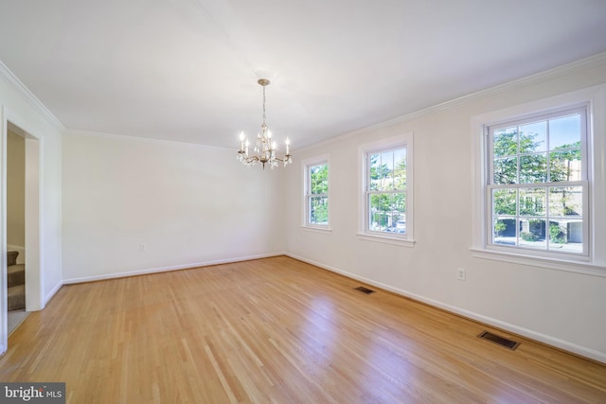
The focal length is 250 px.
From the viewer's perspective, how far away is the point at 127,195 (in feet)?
15.1

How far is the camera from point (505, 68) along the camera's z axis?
233cm

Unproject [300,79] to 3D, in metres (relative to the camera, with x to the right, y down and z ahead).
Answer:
(-0.02, -1.21, 2.52)

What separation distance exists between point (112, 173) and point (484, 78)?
5.55m

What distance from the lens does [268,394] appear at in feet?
5.87

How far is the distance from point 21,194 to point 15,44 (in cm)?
347

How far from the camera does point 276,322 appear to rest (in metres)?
2.86

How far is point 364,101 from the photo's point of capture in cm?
310

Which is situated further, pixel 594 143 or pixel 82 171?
pixel 82 171

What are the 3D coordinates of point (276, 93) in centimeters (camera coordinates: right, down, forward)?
(-30, -121, 282)

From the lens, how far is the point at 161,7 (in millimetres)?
1576

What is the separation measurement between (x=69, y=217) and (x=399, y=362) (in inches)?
203

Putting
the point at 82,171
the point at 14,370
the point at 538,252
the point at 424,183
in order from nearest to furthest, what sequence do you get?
the point at 14,370 < the point at 538,252 < the point at 424,183 < the point at 82,171

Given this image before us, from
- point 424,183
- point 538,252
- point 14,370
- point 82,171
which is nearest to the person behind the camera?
point 14,370

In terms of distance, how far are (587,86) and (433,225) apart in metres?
1.88

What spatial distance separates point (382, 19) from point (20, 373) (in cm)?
378

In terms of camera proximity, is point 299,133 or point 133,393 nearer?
point 133,393

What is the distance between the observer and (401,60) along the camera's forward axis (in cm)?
218

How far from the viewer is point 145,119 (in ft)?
12.1

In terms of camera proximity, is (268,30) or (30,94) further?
(30,94)

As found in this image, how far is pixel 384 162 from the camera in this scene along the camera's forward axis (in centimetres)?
403

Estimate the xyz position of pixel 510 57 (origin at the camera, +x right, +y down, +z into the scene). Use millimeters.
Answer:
(1757, -1224, 2148)

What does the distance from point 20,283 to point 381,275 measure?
17.1 feet
